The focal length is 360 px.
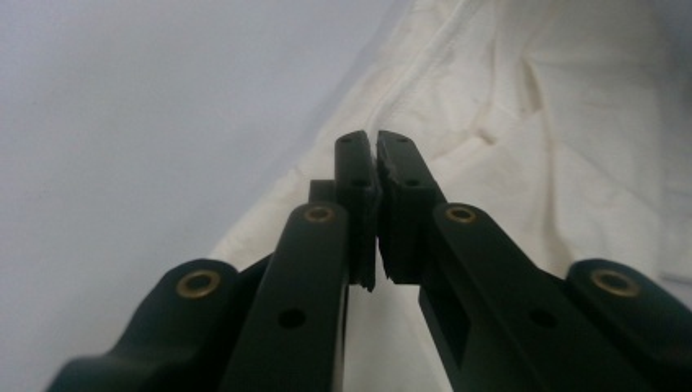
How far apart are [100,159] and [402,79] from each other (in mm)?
128

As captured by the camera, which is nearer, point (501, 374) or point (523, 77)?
point (501, 374)

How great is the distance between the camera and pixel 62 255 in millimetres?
124

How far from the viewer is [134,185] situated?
0.438 ft

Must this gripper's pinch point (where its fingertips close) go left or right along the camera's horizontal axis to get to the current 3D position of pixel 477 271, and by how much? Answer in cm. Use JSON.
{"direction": "right", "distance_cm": 1.8}

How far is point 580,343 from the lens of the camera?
4.9 cm

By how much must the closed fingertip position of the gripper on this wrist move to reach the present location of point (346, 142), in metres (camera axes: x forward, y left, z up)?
(0.004, 0.004, 0.012)

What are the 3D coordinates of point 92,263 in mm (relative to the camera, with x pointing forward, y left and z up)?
(124, 90, -24)

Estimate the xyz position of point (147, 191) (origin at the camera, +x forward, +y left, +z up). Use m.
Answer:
(0.134, 0.075, 0.002)

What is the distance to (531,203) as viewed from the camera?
0.467 ft

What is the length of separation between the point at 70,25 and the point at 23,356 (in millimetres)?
125

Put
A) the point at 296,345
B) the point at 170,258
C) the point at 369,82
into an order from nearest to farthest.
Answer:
the point at 296,345, the point at 170,258, the point at 369,82

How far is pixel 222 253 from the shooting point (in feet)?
0.415

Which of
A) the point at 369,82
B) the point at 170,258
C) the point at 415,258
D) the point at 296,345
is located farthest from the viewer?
the point at 369,82

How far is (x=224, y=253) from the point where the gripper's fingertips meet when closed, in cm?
5.8

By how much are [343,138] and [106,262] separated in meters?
0.095

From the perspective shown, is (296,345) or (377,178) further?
(377,178)

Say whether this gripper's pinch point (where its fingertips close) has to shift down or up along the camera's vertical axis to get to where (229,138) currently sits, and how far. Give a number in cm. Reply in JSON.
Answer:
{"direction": "up", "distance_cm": 1.9}

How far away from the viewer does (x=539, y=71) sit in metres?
0.170

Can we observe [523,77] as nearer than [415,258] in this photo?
No

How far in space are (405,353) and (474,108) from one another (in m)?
0.108

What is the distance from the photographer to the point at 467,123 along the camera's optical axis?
15.7 centimetres

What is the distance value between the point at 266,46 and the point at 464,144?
0.097 m

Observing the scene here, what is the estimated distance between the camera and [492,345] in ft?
0.181

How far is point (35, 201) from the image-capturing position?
0.127m

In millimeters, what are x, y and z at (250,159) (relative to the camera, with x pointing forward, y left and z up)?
(144, 39, 15)
